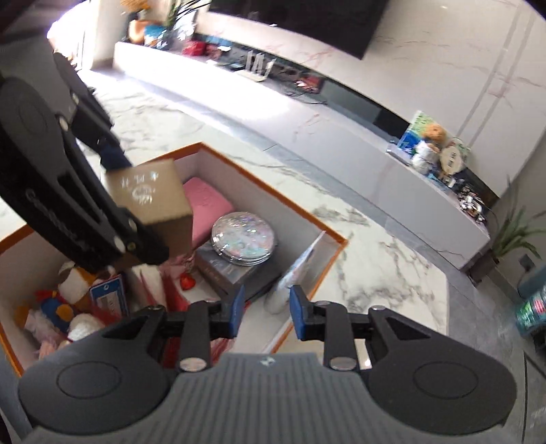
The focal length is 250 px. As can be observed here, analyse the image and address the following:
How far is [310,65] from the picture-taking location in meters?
1.37

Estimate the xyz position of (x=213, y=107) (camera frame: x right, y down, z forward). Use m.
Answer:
(-0.370, -0.828, 1.579)

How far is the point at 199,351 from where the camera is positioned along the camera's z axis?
61 millimetres

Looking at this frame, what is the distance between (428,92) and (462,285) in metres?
1.14

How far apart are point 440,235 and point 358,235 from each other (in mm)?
1139

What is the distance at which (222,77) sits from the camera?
1.42 metres

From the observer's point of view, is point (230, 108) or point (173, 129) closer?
point (173, 129)

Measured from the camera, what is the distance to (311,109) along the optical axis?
1.29 m

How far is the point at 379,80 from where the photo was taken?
1225 millimetres

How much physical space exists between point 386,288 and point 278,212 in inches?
8.98

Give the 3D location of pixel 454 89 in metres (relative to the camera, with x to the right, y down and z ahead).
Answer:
(1.067, -0.799, 1.005)

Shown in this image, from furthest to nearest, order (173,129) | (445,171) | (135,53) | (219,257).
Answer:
1. (135,53)
2. (445,171)
3. (173,129)
4. (219,257)

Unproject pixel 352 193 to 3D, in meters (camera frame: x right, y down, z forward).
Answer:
(0.480, -0.203, 1.390)

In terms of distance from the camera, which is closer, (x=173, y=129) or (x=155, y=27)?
(x=173, y=129)

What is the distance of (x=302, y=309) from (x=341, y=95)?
5.487ft

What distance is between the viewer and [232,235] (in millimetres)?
296

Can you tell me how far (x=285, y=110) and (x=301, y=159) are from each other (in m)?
0.30

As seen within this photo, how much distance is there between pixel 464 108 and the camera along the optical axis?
1.03 m

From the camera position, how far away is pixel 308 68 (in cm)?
140.5

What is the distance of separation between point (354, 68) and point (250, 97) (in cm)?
66.5

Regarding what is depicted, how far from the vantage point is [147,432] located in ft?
0.10

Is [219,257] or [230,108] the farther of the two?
[230,108]

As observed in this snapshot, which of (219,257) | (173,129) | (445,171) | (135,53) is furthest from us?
(135,53)
